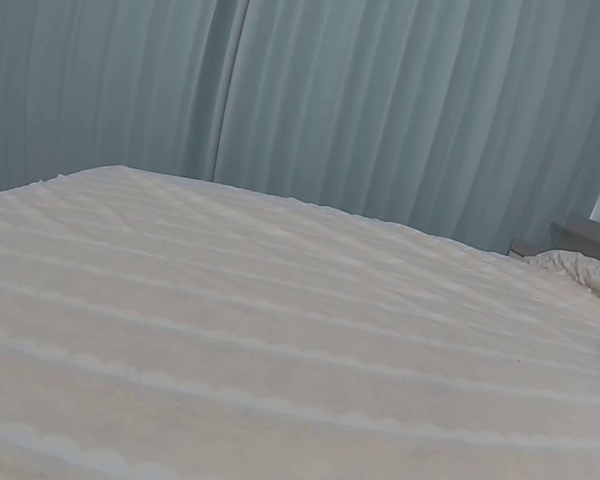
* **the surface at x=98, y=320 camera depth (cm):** 28.9
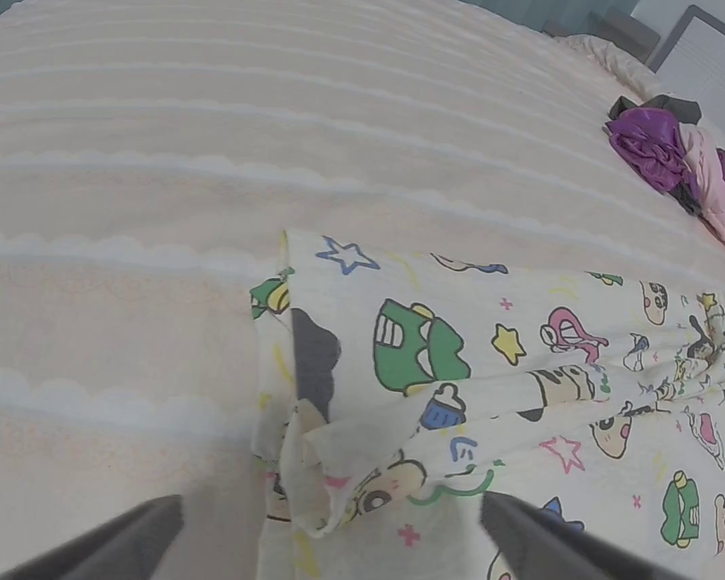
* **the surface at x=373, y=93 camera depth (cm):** 31.9
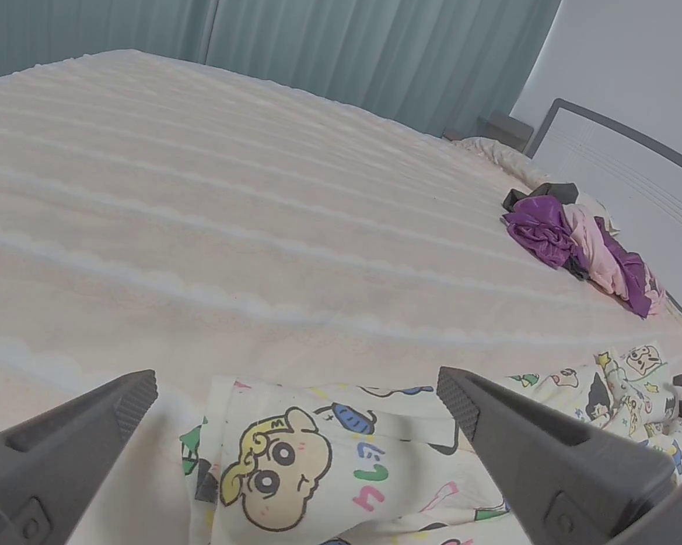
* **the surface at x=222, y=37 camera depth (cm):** 103.4
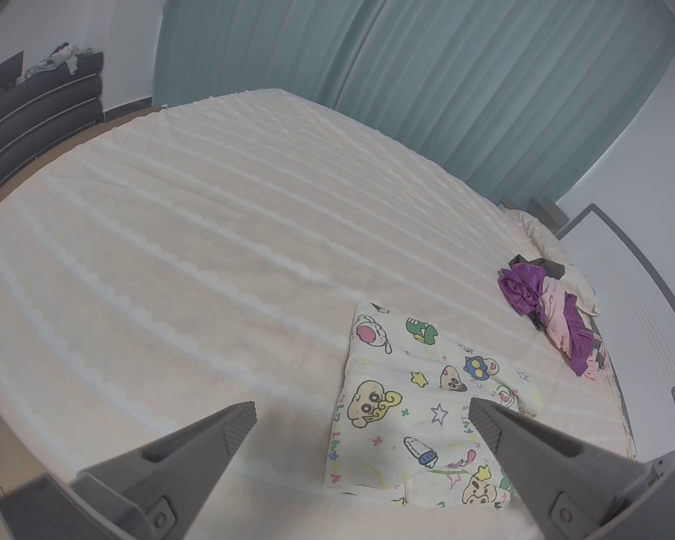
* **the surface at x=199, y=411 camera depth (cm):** 16.2
